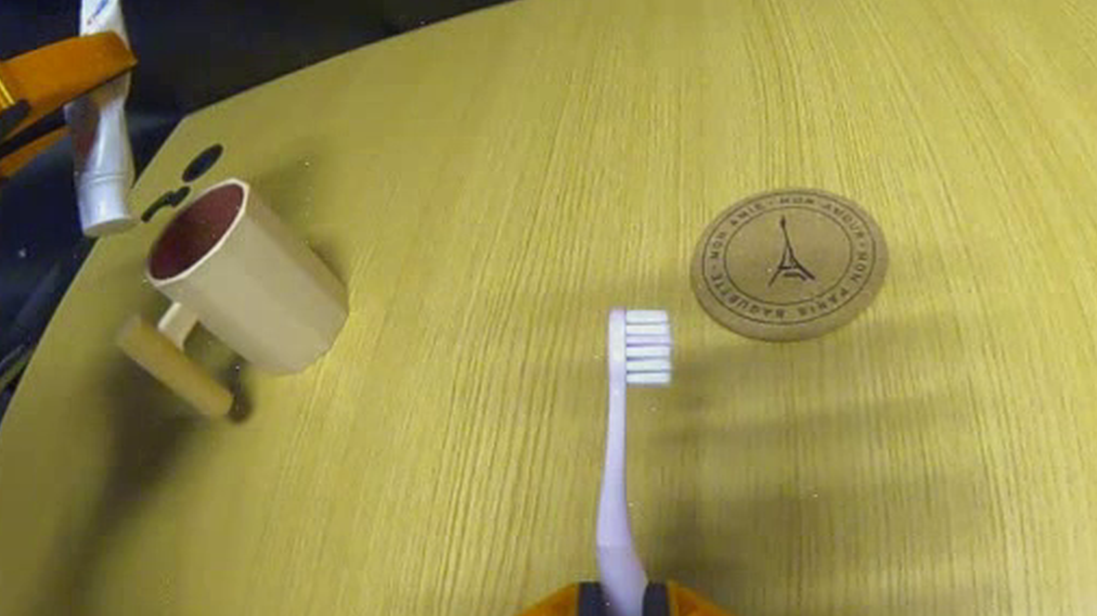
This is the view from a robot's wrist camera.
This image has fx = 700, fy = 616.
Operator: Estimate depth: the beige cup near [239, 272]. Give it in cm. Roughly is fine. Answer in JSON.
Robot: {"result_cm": 33}
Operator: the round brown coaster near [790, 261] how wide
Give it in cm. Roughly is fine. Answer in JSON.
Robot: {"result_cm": 9}
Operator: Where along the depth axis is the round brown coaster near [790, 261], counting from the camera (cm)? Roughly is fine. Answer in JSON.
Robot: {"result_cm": 32}
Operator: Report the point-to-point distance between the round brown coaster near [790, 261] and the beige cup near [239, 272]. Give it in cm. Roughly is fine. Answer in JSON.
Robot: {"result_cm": 28}
